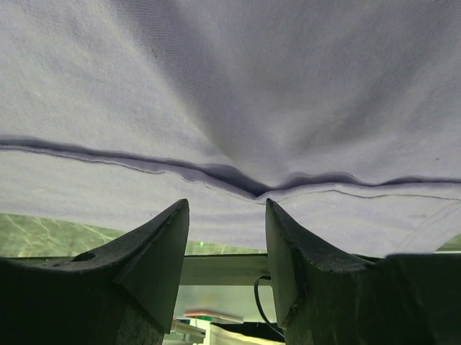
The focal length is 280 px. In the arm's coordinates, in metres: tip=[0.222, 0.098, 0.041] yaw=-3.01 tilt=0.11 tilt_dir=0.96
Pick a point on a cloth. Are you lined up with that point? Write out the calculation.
Cloth: pixel (319, 107)
Spot straight below the gripper: (231, 161)
Offset right in the image ≈ 0.041 m
Offset up in the image ≈ 0.045 m
Image right, in the arm's axes = (cos(yaw), sin(yaw)) = (cos(-3.01), sin(-3.01)) = (-0.991, -0.131)
Image up, in the arm's axes = (-sin(yaw), cos(yaw)) = (0.131, -0.991)
Move = offset right × image right + offset up × image up = 0.041 × (-0.991, -0.131) + 0.045 × (0.131, -0.991) = (-0.035, -0.050) m
New position = tip + move = (0.222, 0.098) + (-0.035, -0.050) = (0.187, 0.048) m
Distance to move = √((-0.035)² + (-0.050)²) = 0.061 m
Lined up (within 0.02 m)? 0.061 ≥ 0.02, so no
